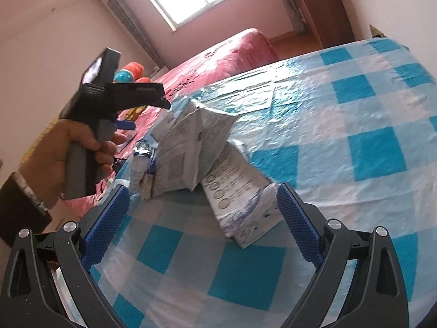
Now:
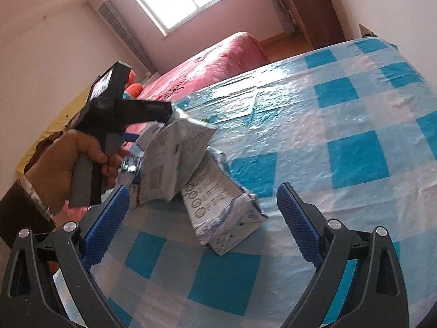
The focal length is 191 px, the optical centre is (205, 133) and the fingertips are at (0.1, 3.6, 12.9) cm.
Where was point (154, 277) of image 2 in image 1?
[170, 272]
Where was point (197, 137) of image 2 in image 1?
[216, 127]
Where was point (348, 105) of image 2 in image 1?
[365, 101]
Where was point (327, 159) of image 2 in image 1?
[348, 153]
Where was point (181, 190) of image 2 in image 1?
[201, 181]
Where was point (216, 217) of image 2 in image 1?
[242, 208]
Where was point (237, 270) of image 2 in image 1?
[261, 263]
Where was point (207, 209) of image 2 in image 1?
[231, 200]
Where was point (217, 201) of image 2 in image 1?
[242, 192]
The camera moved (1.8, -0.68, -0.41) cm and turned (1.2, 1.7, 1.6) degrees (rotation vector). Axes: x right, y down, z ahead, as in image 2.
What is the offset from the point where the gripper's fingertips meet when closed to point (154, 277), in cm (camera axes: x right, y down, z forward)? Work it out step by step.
In image 1: (170, 272)
Lens distortion: too large to triangulate
Estimated depth ≈ 15.5 cm
Right of the camera ≈ -5.4 cm
Down from the camera ≈ 15.4 cm
From the fingertips = (right, down, depth) - fingertips = (-5.4, 15.4, 15.5) - (0.1, 3.6, 12.9) = (-5.5, 11.8, 2.6) cm
Would the fingertips close on that exact spot? no
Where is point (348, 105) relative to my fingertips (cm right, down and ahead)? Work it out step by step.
In image 1: (365, 101)
Lens distortion: too large to triangulate
Estimated depth ≈ 17.5 cm
Right of the camera ≈ 16.8 cm
Down from the camera ≈ -3.4 cm
From the fingertips = (right, down, depth) - fingertips = (16.8, -3.4, 17.5) - (0.1, 3.6, 12.9) = (16.7, -7.0, 4.6) cm
Would the fingertips close on that exact spot? no
